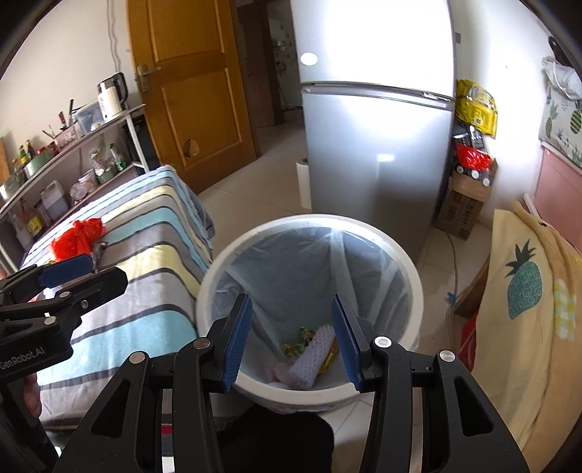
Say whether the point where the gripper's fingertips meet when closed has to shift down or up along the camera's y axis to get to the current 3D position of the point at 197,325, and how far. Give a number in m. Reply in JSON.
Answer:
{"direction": "down", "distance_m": 0.045}

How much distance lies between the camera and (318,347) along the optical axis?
1.025 ft

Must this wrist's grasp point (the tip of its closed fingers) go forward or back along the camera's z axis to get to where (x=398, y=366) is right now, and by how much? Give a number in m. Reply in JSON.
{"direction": "back", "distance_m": 0.068}

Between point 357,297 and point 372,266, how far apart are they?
0.07 m

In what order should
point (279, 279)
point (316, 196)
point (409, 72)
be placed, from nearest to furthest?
1. point (279, 279)
2. point (409, 72)
3. point (316, 196)

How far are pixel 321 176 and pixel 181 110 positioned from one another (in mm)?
1020

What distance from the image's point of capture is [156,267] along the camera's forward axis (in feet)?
0.70

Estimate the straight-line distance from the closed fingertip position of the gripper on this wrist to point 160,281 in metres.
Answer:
0.15

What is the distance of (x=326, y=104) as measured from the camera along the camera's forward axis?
23.08 inches

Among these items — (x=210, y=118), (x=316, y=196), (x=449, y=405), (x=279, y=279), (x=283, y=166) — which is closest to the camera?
(x=449, y=405)

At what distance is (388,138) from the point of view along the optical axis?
53.7 cm

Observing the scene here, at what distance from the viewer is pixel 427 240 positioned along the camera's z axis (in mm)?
876

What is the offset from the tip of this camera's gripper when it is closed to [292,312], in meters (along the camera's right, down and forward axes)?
(0.004, 0.077, 0.237)

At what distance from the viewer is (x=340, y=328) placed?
3.87 inches

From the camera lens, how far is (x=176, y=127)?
111.5cm

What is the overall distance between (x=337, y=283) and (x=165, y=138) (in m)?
1.32

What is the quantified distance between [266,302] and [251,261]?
0.07m

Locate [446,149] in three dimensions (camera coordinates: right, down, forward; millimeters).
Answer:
(416, -253, 447)

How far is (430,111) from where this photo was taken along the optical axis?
40.8 centimetres

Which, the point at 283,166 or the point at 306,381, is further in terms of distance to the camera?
the point at 283,166

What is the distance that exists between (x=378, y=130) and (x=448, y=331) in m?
0.67

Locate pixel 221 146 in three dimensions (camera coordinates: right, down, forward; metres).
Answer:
(-0.491, -0.707, 1.446)

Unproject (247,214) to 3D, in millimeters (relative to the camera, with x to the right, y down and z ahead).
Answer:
(-227, -162, 1182)

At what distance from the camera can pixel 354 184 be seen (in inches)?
28.25

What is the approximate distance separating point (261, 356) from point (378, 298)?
20.3 centimetres

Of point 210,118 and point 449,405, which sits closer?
point 449,405

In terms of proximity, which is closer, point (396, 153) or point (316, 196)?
point (396, 153)
